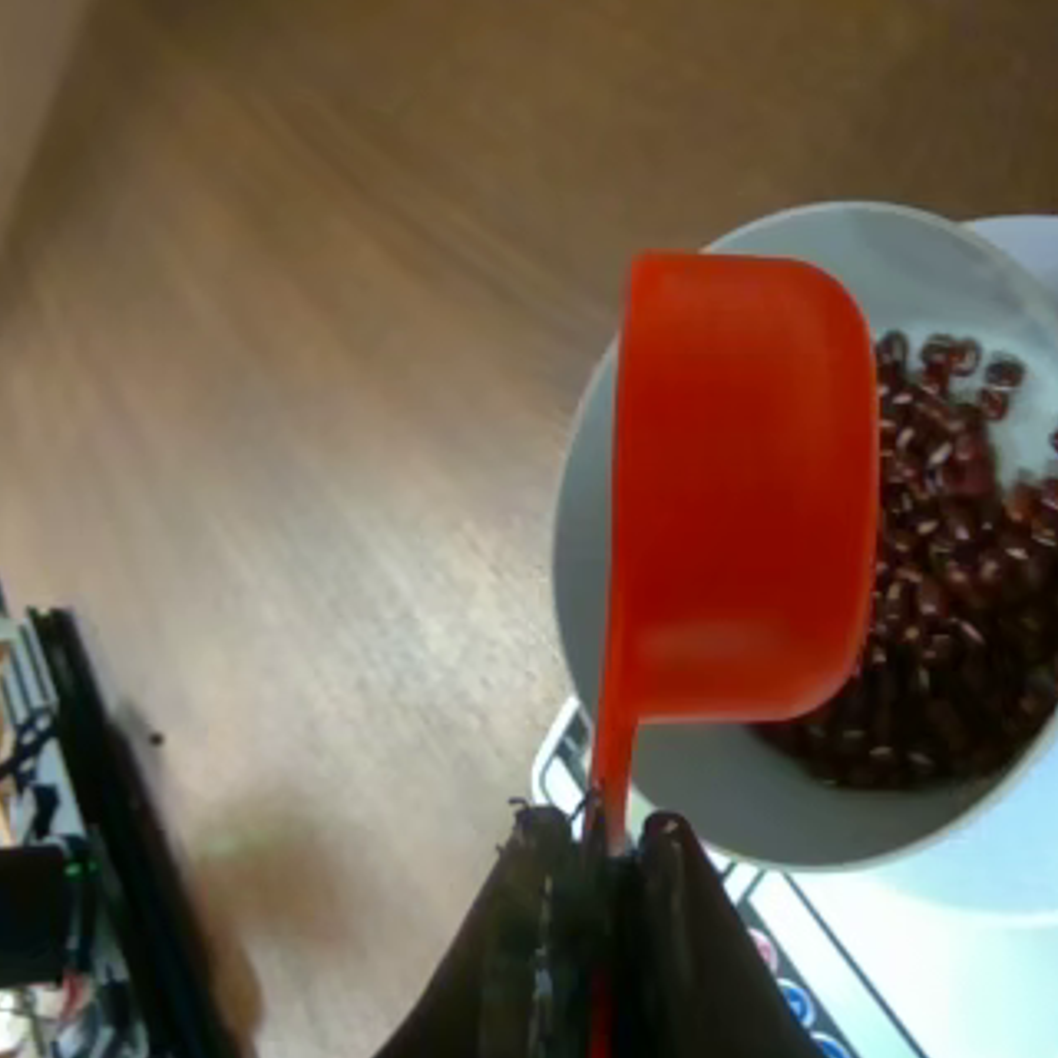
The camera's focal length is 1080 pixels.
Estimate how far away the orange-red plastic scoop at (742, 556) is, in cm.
10.5
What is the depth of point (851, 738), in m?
0.216
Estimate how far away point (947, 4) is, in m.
0.289
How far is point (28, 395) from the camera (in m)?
0.753
